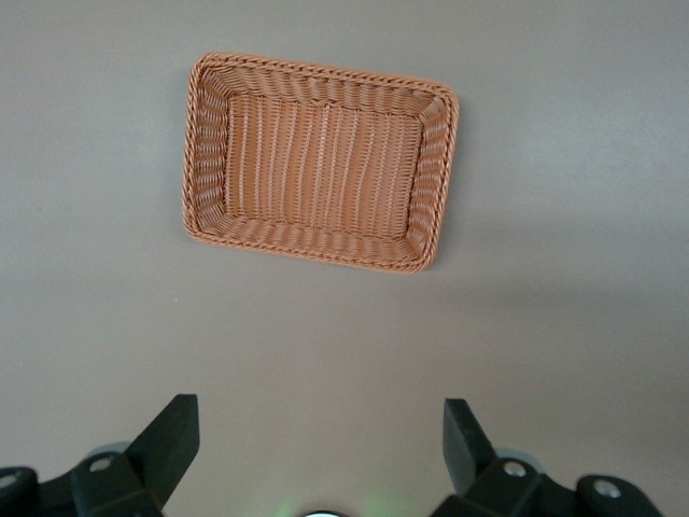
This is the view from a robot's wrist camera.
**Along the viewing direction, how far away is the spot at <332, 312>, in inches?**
Around 25 in.

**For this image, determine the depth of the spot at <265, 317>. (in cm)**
65 cm, roughly.

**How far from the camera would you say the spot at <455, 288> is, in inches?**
The depth is 25 in.

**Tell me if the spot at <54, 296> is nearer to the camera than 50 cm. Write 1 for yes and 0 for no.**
0

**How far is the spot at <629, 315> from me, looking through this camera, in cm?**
Maybe 62 cm.

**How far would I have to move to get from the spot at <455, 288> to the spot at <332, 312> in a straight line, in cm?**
They're about 19 cm apart.

